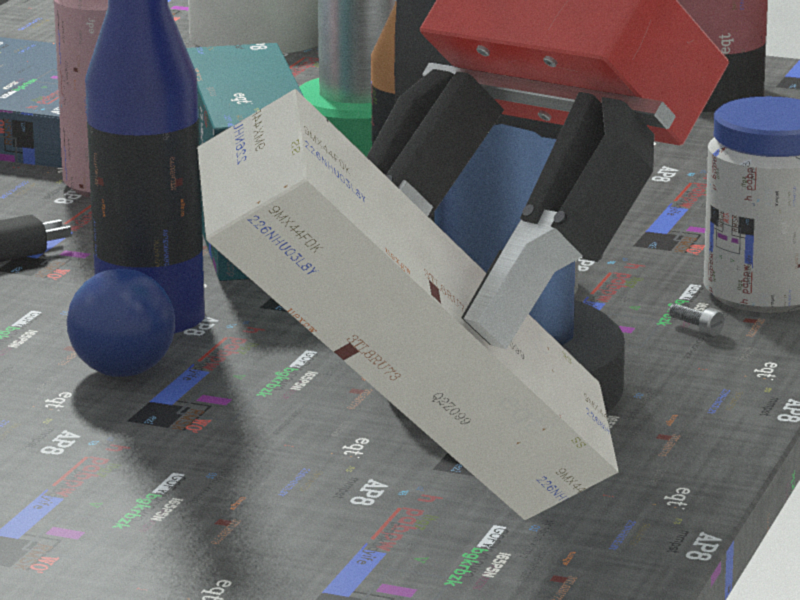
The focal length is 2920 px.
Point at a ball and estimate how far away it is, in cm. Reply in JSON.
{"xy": [120, 322], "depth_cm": 150.0}
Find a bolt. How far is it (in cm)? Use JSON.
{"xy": [704, 319], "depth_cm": 157.2}
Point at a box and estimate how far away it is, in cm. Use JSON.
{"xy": [400, 304], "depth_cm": 98.4}
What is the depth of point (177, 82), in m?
1.54
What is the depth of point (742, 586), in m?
3.31
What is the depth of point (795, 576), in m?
3.33
